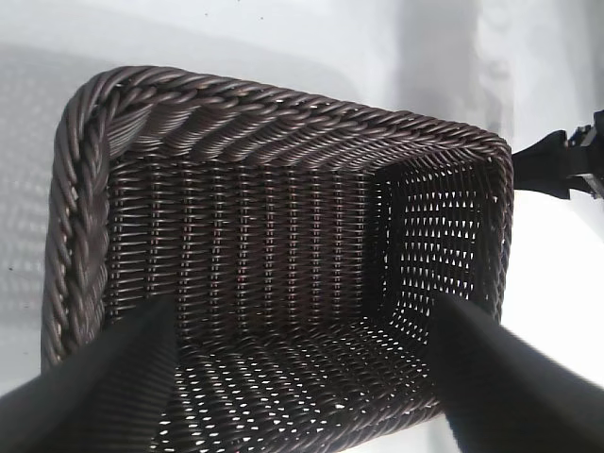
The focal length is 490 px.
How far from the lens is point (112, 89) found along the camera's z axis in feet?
0.592

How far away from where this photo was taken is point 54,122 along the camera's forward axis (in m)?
0.260

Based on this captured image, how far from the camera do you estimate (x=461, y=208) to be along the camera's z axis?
33.5 centimetres

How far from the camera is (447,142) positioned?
28.1 cm

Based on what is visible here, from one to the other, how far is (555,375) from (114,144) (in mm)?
199

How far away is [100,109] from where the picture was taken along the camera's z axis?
18.0 cm

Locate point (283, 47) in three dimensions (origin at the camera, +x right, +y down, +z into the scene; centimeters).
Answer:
(-1.7, -11.3, 33.2)

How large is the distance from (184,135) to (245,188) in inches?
2.85

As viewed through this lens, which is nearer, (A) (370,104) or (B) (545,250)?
(A) (370,104)

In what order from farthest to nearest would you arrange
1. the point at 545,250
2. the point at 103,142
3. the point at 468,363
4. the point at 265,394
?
the point at 545,250
the point at 265,394
the point at 103,142
the point at 468,363

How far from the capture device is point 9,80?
248 millimetres

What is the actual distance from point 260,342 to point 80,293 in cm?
15.1

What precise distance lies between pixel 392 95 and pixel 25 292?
286 millimetres

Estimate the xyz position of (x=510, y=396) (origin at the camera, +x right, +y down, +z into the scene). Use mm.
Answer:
(35, 31, 84)

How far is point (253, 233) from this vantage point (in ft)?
1.047

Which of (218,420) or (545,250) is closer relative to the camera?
(218,420)

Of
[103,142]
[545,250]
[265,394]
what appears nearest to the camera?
[103,142]

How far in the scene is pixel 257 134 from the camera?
24.8cm

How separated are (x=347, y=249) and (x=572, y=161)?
180mm

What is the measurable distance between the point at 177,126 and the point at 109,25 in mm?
88

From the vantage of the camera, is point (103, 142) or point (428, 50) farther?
point (428, 50)

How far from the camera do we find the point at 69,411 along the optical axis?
0.070m

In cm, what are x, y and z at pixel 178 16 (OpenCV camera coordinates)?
(-7.7, -11.8, 29.2)
